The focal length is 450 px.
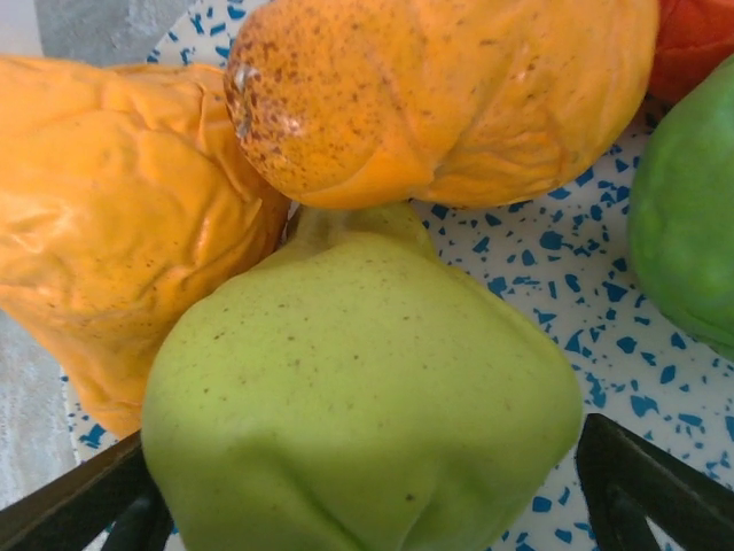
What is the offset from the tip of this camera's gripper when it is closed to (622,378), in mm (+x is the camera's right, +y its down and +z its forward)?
(62, -9, 19)

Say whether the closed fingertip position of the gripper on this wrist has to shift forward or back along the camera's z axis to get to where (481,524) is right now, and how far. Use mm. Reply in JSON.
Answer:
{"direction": "back", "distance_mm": 32}

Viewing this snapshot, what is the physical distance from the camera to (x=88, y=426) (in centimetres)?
11.6

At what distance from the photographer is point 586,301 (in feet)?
0.39

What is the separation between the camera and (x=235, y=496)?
0.190 ft

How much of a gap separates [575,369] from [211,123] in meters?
0.10

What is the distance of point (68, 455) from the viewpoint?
12.7 cm

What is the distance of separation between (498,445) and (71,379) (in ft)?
0.28

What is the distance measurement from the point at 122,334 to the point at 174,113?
0.04 meters

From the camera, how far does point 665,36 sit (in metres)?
0.10

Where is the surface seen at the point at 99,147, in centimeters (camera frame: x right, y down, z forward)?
(-4.2, -2.0, 6.9)

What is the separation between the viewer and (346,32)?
0.06 meters

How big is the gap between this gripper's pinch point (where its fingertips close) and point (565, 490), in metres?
0.05

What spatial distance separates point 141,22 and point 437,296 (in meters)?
0.16

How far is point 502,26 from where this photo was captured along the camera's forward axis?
69 millimetres

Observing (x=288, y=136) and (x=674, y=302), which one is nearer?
(x=288, y=136)

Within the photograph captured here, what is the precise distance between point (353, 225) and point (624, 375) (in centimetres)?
8.2

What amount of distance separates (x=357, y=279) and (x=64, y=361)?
6.7 cm

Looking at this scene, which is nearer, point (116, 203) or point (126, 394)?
point (116, 203)

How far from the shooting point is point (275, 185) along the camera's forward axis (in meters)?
0.07

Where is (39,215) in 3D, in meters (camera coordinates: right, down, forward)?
(-0.050, -0.009, 0.067)

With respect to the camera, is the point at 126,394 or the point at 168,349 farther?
the point at 126,394

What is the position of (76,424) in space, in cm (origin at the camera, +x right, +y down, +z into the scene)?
(-7.7, 3.9, 11.6)

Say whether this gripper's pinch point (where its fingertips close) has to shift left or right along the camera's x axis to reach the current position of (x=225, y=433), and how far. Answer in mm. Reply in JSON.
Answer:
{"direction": "left", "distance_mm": 20}

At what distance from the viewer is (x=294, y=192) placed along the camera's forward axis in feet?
0.24
